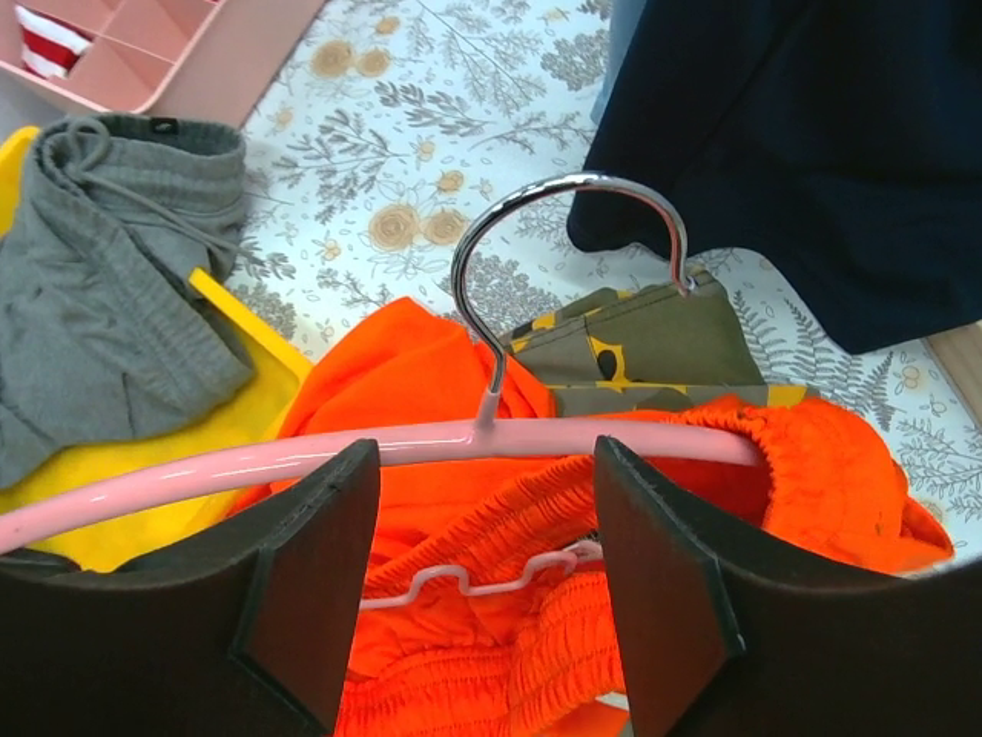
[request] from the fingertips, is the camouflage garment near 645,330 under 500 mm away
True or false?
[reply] True
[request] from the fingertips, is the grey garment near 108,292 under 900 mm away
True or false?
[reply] True
